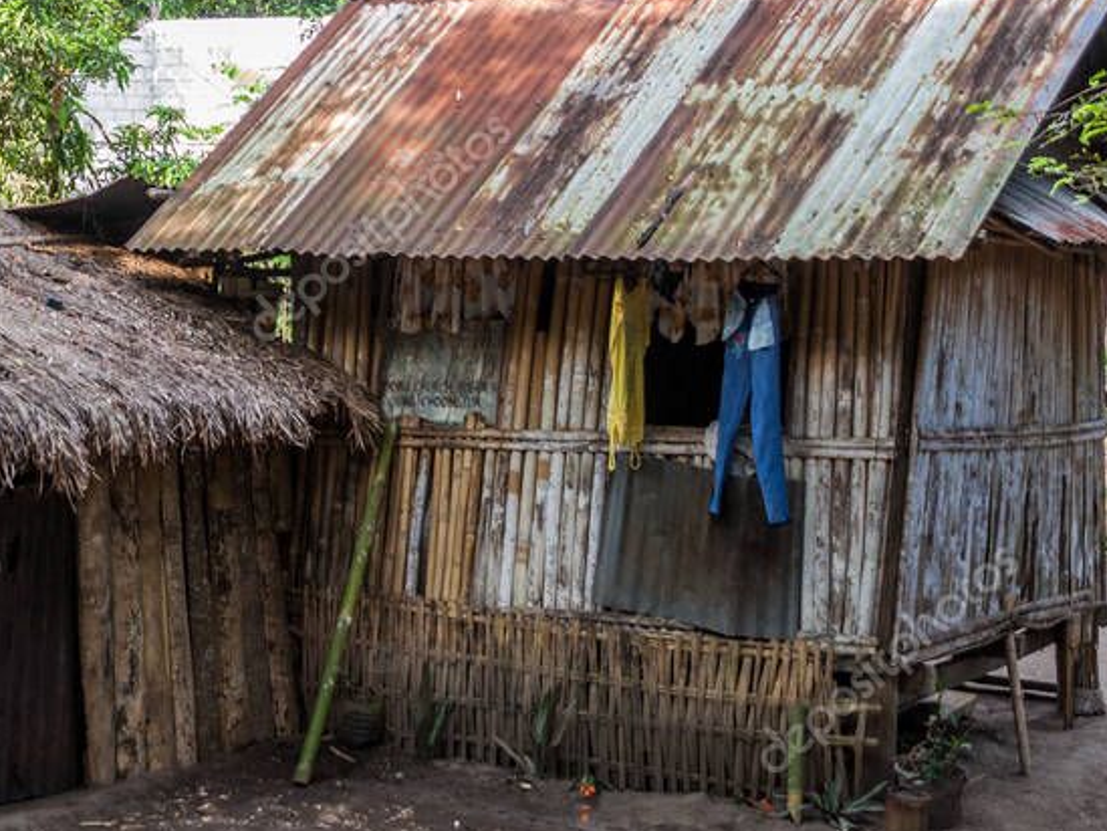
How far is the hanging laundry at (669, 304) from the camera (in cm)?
935.9
